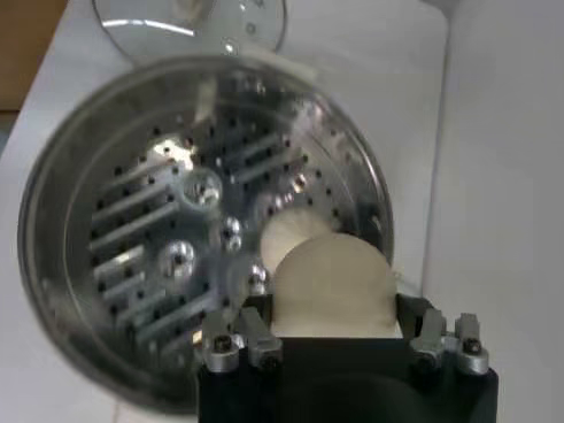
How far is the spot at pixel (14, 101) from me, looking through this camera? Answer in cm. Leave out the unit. 123.8
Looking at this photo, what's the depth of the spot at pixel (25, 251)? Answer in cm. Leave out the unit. 28.8
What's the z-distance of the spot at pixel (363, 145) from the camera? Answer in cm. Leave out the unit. 36.0
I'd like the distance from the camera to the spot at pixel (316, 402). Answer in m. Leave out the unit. 0.126
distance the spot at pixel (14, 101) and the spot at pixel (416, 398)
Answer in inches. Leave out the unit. 57.5
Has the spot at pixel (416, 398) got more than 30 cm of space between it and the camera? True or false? false
